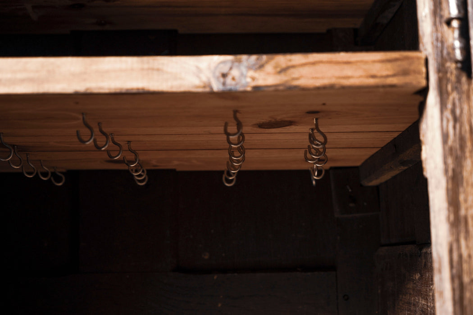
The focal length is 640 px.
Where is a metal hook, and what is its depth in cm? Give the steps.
Pixel: (88, 128)
Endpoints: (84, 113), (85, 144)
Size in the image = sqrt((85 - 84)^2 + (144 - 113)^2) = 31 px
Physical size: about 3.5 cm
Distance from the camera = focal length * physical size / size in the image = 640 * 3.5 / 31 = 72.3 cm
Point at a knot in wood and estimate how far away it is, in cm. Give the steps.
Pixel: (229, 76)
Endpoints: (214, 77), (246, 74)
Size in the image = sqrt((246 - 214)^2 + (77 - 74)^2) = 32 px
Physical size: about 3.3 cm
Distance from the camera = focal length * physical size / size in the image = 640 * 3.3 / 32 = 66.0 cm
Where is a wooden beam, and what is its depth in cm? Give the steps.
Pixel: (392, 158)
Endpoints: (361, 183), (418, 136)
Size in the image = sqrt((418 - 361)^2 + (183 - 136)^2) = 74 px
Physical size: about 10.0 cm
Distance from the camera = focal length * physical size / size in the image = 640 * 10.0 / 74 = 86.5 cm
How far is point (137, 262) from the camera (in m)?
1.06
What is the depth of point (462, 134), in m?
0.65
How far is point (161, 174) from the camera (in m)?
1.07
